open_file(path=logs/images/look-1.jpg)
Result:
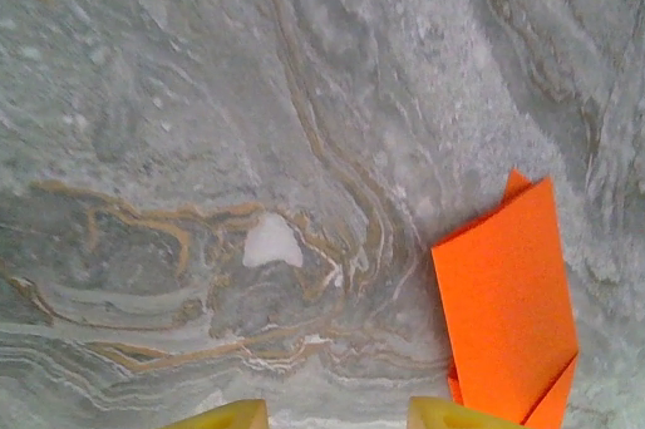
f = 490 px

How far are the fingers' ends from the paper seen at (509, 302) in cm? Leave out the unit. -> 14.9
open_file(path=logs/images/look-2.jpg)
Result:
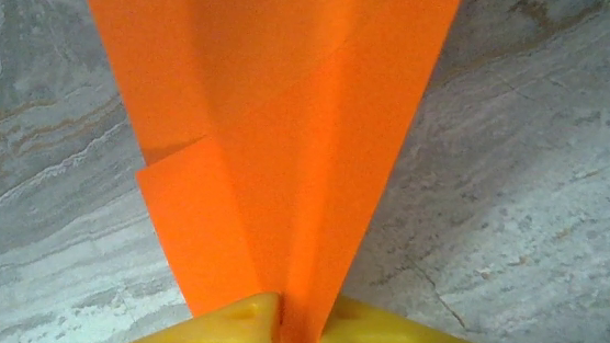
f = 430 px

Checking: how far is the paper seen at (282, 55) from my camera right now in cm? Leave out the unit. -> 10.4
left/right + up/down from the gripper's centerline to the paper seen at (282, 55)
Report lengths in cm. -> 0.3 left and 4.8 up
